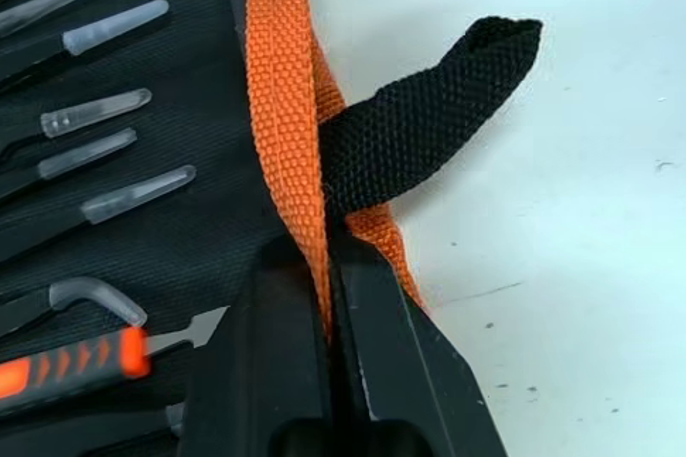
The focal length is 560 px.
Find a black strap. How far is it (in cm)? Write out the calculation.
Position in the image: (427, 108)
Opposite edges: (406, 76), (457, 152)
Size in the image = √((457 − 406)² + (152 − 76)²) = 92 px
Physical size ≈ 1.6 cm
Depth = focal length × physical size / size in the image = 560 × 1.6 / 92 = 9.7 cm
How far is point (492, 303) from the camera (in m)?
0.100
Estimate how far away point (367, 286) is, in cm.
7.2
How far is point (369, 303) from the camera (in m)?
0.070
